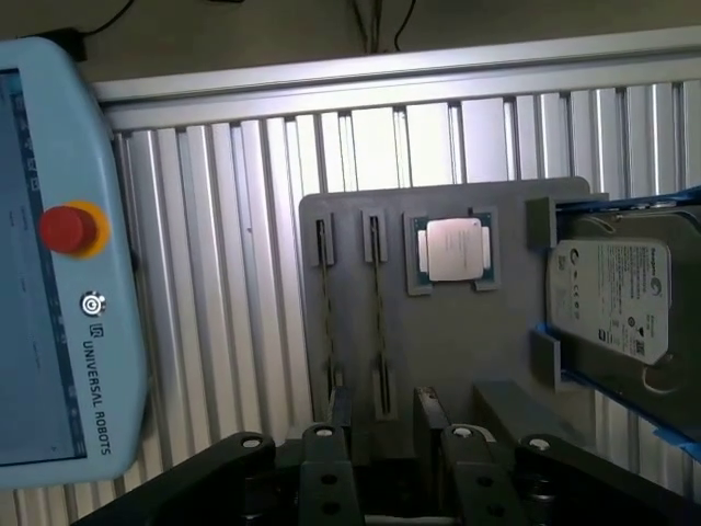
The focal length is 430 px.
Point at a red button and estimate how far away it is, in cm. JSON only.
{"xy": [67, 227], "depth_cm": 26.0}
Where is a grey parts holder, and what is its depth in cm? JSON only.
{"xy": [446, 336], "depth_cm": 31.3}
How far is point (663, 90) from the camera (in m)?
0.308
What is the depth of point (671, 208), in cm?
18.6
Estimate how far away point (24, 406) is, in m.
0.296
